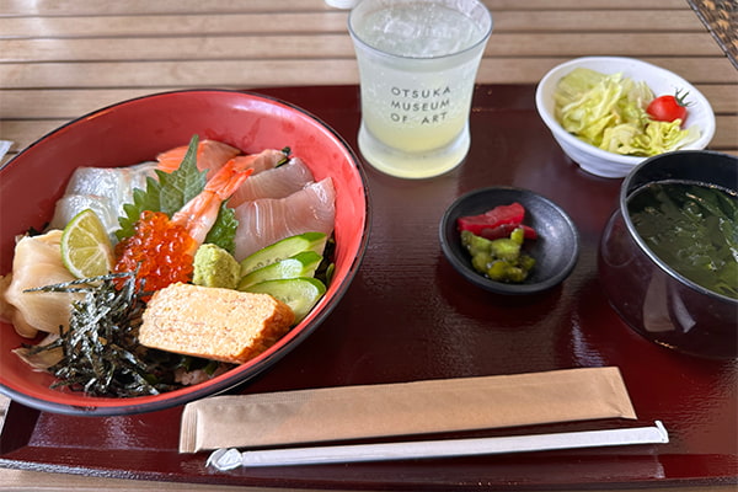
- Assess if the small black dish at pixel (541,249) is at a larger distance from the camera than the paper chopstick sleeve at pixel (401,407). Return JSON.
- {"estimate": true}
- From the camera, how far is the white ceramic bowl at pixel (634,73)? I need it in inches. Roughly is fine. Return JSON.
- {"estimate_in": 20}
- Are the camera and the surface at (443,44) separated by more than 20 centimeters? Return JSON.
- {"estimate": true}
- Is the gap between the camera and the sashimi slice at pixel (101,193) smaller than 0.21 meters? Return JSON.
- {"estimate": false}
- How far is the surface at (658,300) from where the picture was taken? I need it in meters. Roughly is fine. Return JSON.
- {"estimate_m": 0.36}
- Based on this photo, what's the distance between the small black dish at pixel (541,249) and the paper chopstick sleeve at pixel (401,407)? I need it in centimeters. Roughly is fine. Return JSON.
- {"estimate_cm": 13}
